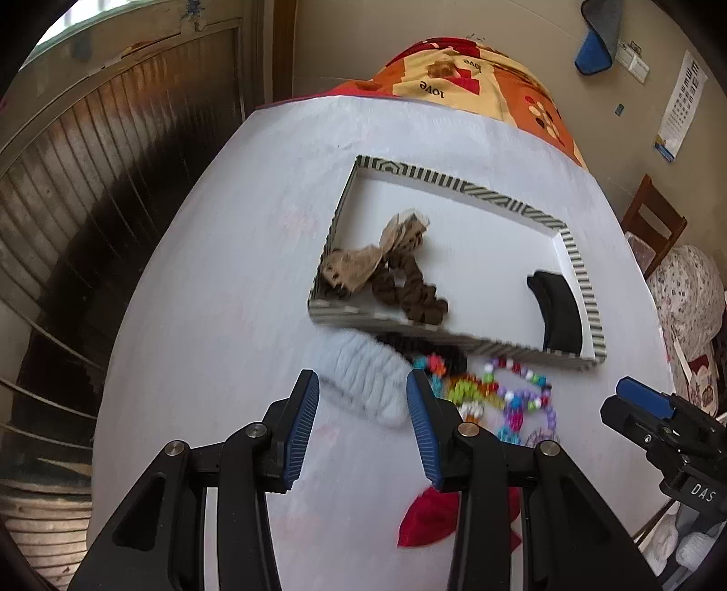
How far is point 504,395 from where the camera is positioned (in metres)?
0.22

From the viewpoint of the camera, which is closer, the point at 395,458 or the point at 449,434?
the point at 449,434

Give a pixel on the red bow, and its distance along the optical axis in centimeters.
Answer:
(425, 518), 16.1 centimeters

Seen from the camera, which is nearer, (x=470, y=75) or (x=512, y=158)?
(x=512, y=158)

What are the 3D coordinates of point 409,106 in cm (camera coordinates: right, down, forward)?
(8.1, -35.3, 40.1)

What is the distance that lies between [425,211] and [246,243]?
21.7 cm

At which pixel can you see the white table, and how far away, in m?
(218, 254), 0.262 m

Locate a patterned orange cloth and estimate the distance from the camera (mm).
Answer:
(463, 77), 436 mm

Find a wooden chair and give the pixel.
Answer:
(654, 222)

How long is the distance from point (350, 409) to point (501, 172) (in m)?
0.44

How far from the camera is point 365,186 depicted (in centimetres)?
34.2

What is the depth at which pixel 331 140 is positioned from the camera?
1.259 feet

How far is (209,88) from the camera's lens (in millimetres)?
360

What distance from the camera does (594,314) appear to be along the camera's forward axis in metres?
0.26

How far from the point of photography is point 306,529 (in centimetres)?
15.8

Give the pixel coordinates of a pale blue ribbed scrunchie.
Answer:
(368, 382)

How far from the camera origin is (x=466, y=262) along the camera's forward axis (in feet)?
1.00

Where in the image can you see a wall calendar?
[681, 104]

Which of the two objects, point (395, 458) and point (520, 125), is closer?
point (395, 458)

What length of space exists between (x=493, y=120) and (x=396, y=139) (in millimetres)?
215

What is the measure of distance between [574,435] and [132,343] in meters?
0.47

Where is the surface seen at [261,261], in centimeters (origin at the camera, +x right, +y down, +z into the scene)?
(-10.2, -4.4, 26.6)

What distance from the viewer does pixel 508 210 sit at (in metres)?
0.35
